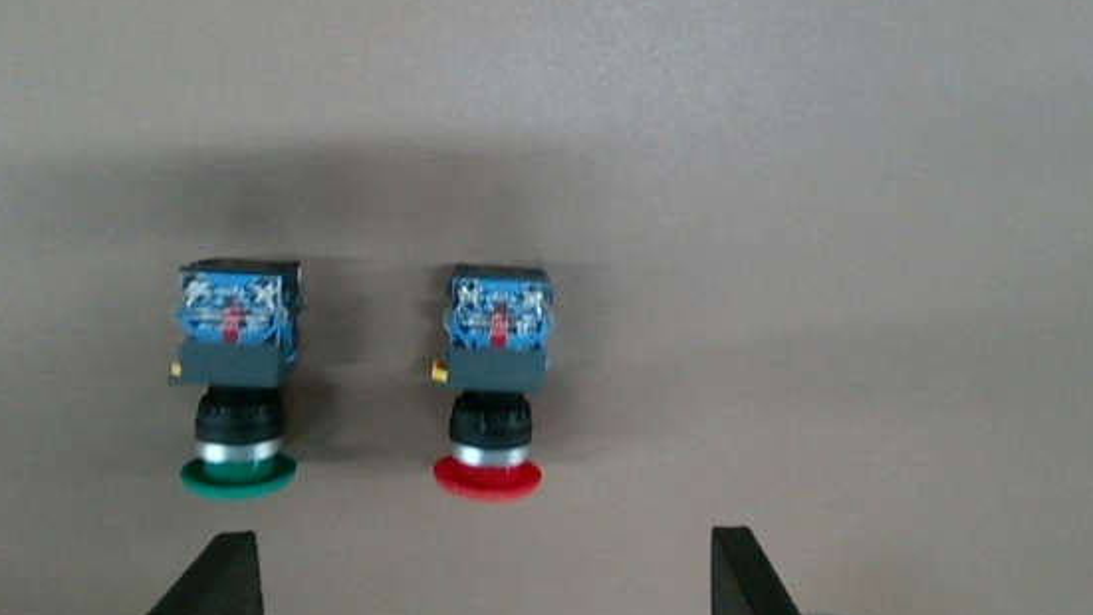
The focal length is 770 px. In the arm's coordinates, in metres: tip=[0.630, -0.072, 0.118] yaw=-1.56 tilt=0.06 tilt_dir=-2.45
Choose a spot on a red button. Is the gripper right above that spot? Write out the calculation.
Red button: at (492, 371)
Where the gripper would land: (490, 396)
Offset right in the picture ≈ 0.001 m
Offset up in the picture ≈ 0.009 m
Picture right, in the arm's axes = (cos(yaw), sin(yaw)) = (cos(-1.56), sin(-1.56)) = (0.011, -1.000)
Picture up, in the arm's axes = (-sin(yaw), cos(yaw)) = (1.000, 0.011)
Move = offset right * picture right + offset up * picture up = 0.001 * (0.011, -1.000) + 0.009 * (1.000, 0.011) = (0.009, -0.001) m
Goal = tip + move = (0.630, -0.072) + (0.009, -0.001) = (0.639, -0.073) m
Length of the move = sqrt(0.009^2 + (-0.001)^2) = 0.009 m
Lined up (within 0.02 m)? 0.009 < 0.02, so yes
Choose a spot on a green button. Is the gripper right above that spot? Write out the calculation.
Green button: at (241, 379)
Where the gripper would land: (490, 396)
Offset right in the picture ≈ -0.082 m
Offset up in the picture ≈ 0.009 m
Picture right, in the arm's axes = (cos(yaw), sin(yaw)) = (cos(-1.56), sin(-1.56)) = (0.011, -1.000)
Picture up, in the arm's axes = (-sin(yaw), cos(yaw)) = (1.000, 0.011)
Move = offset right * picture right + offset up * picture up = -0.082 * (0.011, -1.000) + 0.009 * (1.000, 0.011) = (0.008, 0.082) m
Goal = tip + move = (0.630, -0.072) + (0.008, 0.082) = (0.638, 0.010) m
Length of the move = sqrt(0.008^2 + 0.082^2) = 0.082 m
Lined up (within 0.02 m)? 0.082 >= 0.02, so no
